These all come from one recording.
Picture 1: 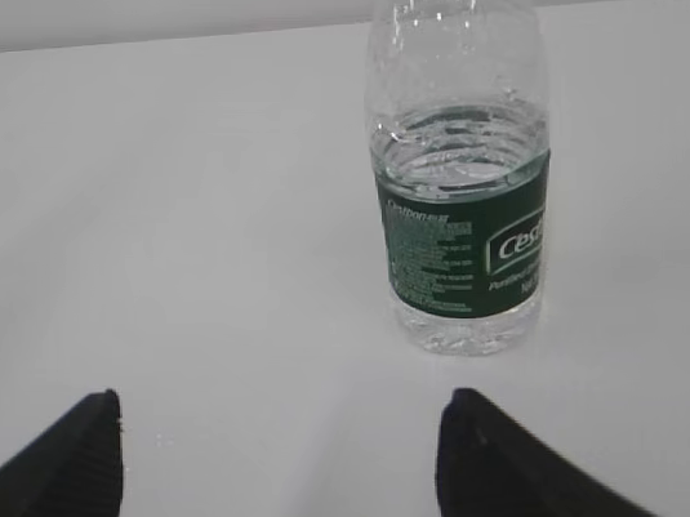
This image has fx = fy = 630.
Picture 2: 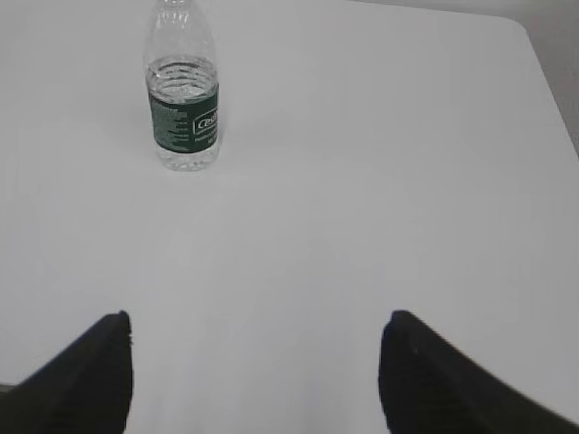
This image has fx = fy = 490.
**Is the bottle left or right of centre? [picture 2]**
Left.

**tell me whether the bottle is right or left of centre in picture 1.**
Right.

